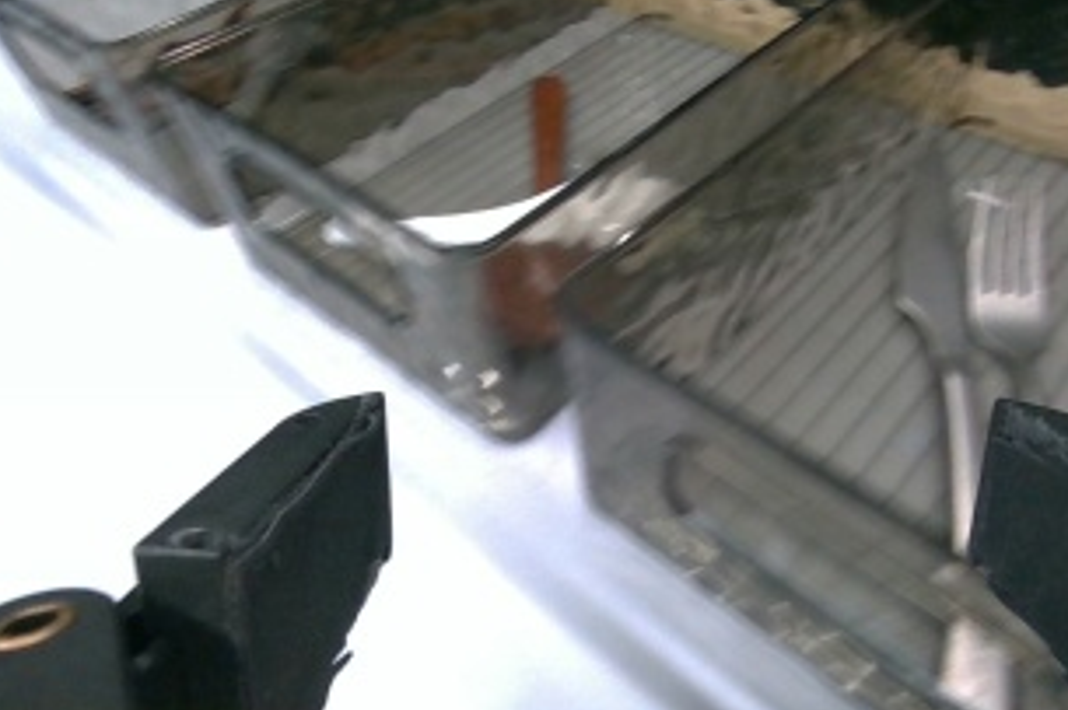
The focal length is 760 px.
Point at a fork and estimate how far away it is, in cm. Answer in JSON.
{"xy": [1010, 316], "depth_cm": 25.1}
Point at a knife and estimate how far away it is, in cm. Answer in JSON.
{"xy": [978, 669], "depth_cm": 13.4}
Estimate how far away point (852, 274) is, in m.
0.27
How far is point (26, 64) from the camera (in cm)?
33.5
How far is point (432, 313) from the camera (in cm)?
20.0
